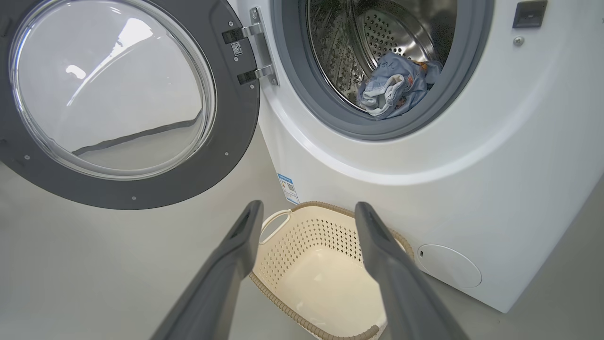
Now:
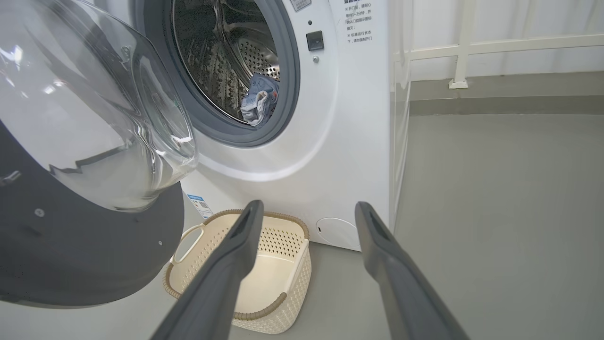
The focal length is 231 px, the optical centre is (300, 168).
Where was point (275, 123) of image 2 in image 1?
[415, 117]
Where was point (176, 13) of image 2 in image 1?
out of view
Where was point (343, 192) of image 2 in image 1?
[482, 225]
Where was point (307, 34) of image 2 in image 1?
[519, 4]
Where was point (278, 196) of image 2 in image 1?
[383, 203]
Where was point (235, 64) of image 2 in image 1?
[354, 40]
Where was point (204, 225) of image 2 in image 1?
[291, 211]
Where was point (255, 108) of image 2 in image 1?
[381, 95]
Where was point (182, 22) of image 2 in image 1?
out of view
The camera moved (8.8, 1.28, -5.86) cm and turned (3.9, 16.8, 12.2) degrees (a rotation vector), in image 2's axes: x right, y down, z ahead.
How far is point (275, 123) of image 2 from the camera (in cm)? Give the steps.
In image 1: (415, 117)
Lens distortion: small
Corrected for the turn = (415, 117) rotated by (-3.9, -16.8, -12.2) degrees = (329, 123)
Disparity in x = 329 - 275 = 54 px
Pixels from centre = 329 - 300 = 29 px
Depth = (focal length · move right - pixels from centre · move ahead) / disparity = (231 · 8.8 - 29 · (-5.86)) / 54 = (2032.8 - (-169.94)) / 54 = 2202.74 / 54 = 40.8 cm
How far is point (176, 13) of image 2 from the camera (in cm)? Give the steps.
In image 1: out of view, so can't triangulate
Depth by eye ≈ 45.4 cm
